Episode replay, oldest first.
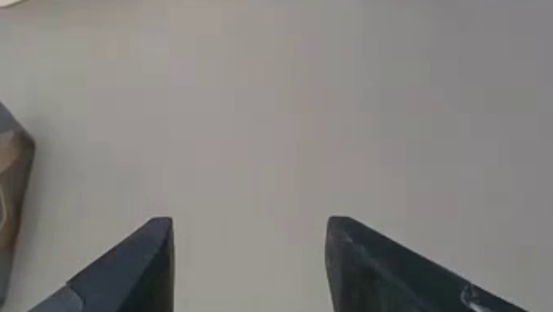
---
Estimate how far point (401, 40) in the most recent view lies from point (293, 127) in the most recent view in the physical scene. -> 4.3 inches
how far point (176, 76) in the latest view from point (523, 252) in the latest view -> 11.6 inches
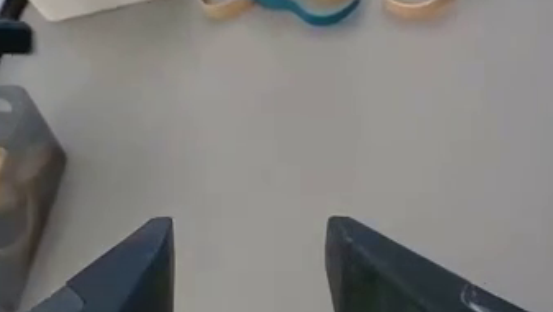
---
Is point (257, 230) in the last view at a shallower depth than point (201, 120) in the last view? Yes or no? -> yes
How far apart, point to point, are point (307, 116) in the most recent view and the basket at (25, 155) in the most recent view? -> 9.4 inches
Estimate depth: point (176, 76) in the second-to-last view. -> 18.3 inches
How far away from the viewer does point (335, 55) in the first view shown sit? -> 17.2 inches
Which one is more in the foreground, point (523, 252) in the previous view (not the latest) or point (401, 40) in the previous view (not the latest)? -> point (523, 252) in the previous view (not the latest)
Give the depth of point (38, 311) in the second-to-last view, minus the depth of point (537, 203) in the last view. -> -12.7 inches
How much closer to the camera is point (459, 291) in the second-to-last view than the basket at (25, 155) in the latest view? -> 13.5 inches
